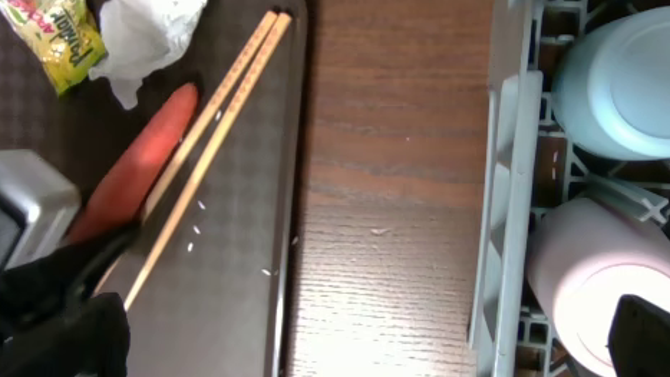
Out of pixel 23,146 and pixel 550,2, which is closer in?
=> pixel 550,2
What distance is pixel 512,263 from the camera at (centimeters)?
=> 18.9
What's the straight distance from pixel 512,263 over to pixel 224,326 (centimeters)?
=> 22.3
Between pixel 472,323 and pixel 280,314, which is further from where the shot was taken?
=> pixel 280,314
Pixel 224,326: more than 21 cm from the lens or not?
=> yes
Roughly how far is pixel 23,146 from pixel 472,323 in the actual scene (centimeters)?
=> 33.9
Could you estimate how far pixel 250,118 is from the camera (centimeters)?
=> 31.3
